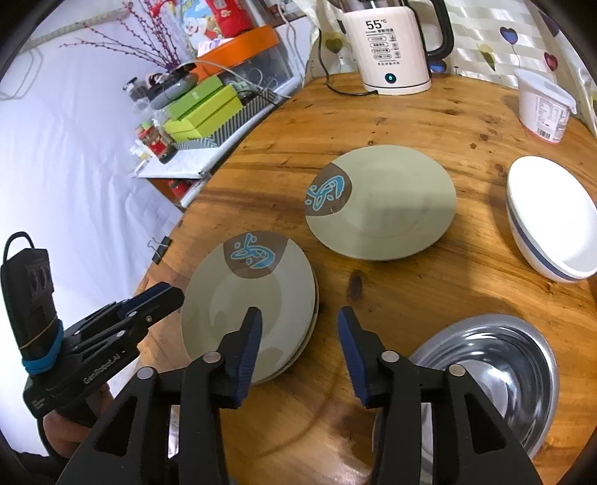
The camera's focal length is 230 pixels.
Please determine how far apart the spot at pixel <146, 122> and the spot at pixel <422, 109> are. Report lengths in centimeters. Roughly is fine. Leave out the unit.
95

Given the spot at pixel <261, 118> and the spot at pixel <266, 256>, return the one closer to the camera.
spot at pixel <266, 256>

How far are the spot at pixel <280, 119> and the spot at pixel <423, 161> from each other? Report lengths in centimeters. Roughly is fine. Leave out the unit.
33

